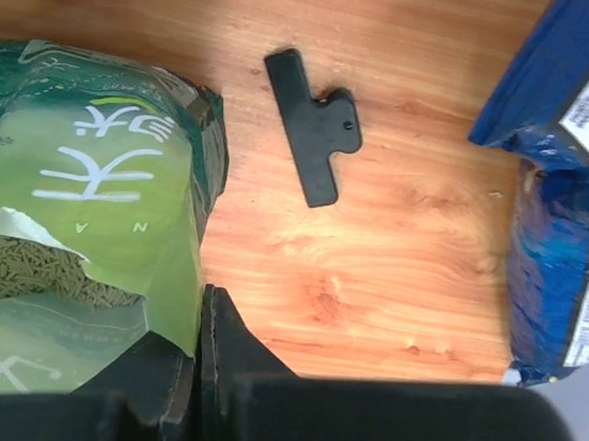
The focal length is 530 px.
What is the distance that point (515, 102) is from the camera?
20.9 centimetres

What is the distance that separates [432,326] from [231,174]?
193mm

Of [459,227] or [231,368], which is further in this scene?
[459,227]

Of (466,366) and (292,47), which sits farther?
(466,366)

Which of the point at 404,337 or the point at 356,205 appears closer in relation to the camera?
the point at 356,205

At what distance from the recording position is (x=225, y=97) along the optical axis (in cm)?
32.6

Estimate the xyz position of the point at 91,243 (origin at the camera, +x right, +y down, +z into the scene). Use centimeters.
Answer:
(-4.2, 0.5, 10.6)

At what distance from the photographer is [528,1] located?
33.6 cm

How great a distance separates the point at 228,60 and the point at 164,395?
27.6 cm

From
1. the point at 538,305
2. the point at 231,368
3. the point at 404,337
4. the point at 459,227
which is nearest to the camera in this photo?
the point at 231,368

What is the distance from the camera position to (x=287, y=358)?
411 mm

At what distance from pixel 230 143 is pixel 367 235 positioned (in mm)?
116

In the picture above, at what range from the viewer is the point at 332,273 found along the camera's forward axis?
38.7cm

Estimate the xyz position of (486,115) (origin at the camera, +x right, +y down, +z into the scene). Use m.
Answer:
(0.069, -0.038, 0.211)

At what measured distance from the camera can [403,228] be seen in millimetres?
382

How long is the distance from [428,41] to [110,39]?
7.41 inches

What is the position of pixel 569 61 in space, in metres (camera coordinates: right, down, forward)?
(0.097, -0.057, 0.212)

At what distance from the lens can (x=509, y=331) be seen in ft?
1.41

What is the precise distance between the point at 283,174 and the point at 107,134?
217mm

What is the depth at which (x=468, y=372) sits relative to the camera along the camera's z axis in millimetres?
441

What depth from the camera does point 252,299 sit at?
1.264ft

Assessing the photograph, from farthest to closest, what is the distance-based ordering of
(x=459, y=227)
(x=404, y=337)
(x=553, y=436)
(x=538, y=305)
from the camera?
(x=404, y=337)
(x=459, y=227)
(x=538, y=305)
(x=553, y=436)
